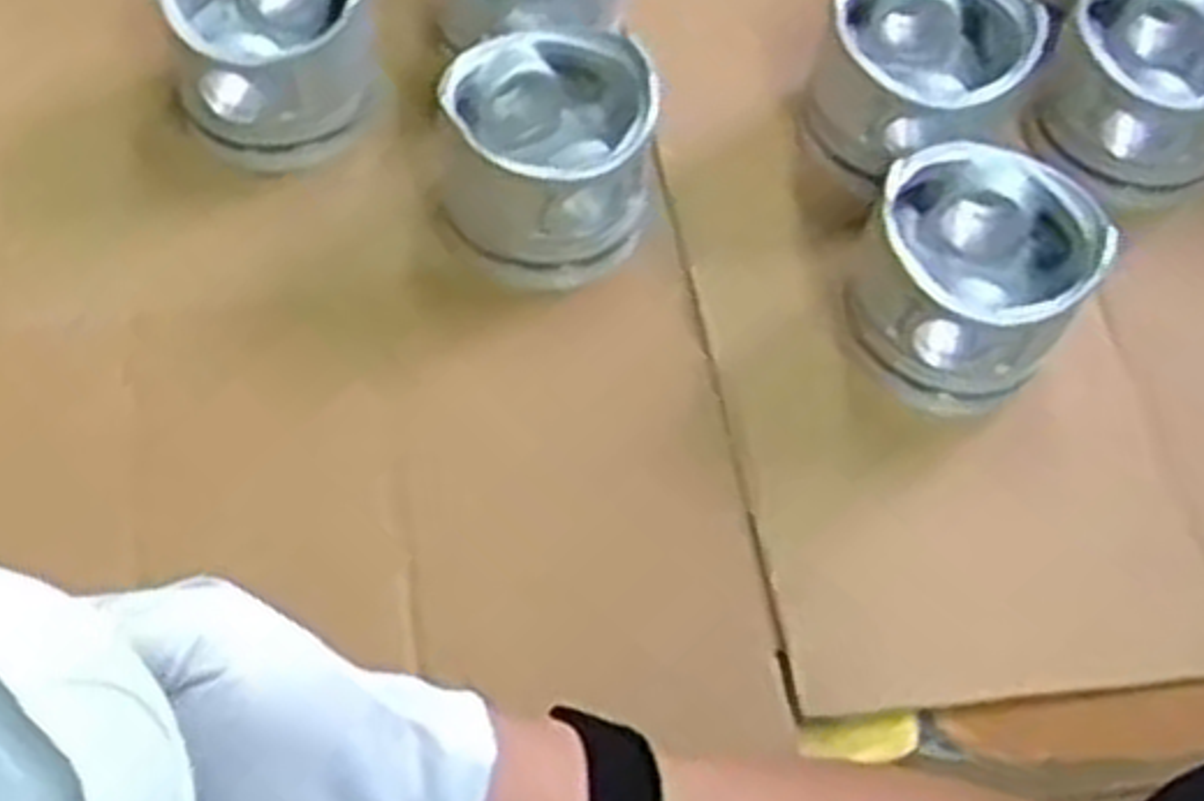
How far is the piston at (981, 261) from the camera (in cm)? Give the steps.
Edges: (1057, 168), (891, 386)
Actual size ≈ 12.9 cm
Apparent size = sqrt((1057 - 891)^2 + (386 - 168)^2) = 274 px
Focal length ≈ 1670 px
Distance = focal length * actual size / apparent size = 1670 * 12.9 / 274 = 78.6 cm
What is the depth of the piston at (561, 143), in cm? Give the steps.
Edges: (548, 31), (548, 287)
Actual size ≈ 12.6 cm
Apparent size = 287 - 31 = 256 px
Distance = focal length * actual size / apparent size = 1670 * 12.6 / 256 = 82.2 cm
